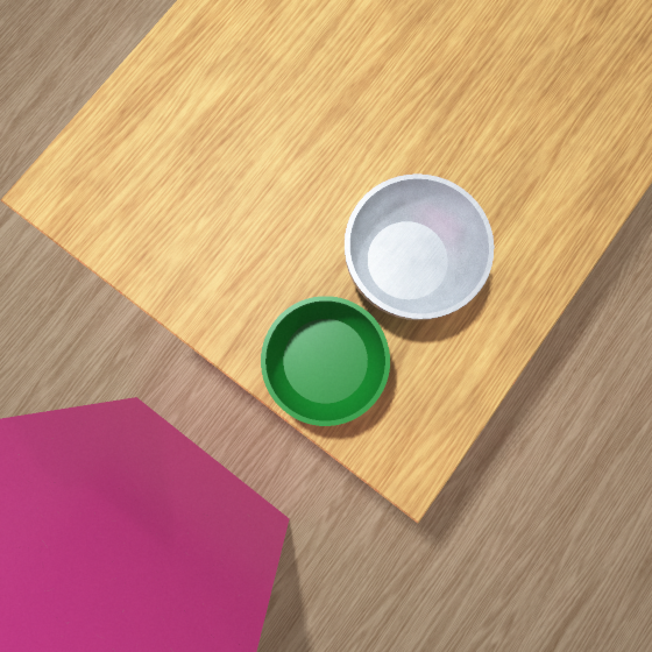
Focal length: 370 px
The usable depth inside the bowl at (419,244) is 45 millimeters.
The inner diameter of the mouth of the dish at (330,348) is 99 millimeters.
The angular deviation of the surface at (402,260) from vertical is 90 degrees.
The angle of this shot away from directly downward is 6 degrees.
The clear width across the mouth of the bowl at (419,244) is 117 millimeters.
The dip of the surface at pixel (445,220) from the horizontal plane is 53 degrees.
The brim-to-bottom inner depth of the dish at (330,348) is 38 millimeters.
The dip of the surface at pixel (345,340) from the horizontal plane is 0 degrees.
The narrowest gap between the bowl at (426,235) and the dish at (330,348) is 8 millimeters.
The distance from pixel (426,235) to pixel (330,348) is 144 millimeters.
